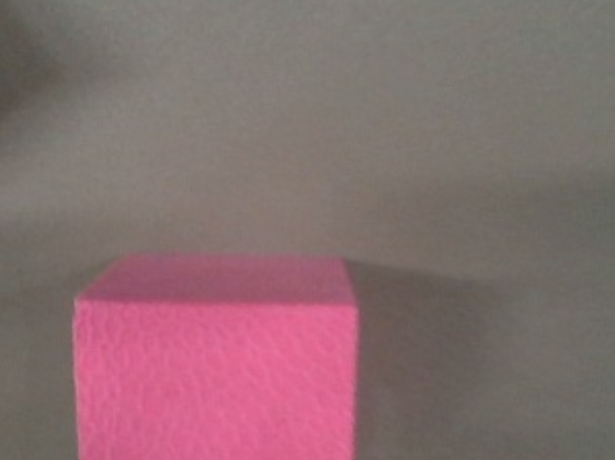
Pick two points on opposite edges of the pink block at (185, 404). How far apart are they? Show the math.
Real span ~ 5.7 cm
Endpoints: (77, 402), (353, 408)
Span in pixels = sqrt((353 - 77)**2 + (408 - 402)**2) = 276 px
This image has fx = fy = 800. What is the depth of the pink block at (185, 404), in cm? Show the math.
Depth = focal length * real span / span in pixels = 800 * 5.7 / 276 = 16.5 cm
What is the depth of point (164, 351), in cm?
16.3
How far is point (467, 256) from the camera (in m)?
0.217
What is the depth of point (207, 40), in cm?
20.1
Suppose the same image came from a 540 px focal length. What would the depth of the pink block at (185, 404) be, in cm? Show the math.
Depth = focal length * real span / span in pixels = 540 * 5.7 / 276 = 11.2 cm
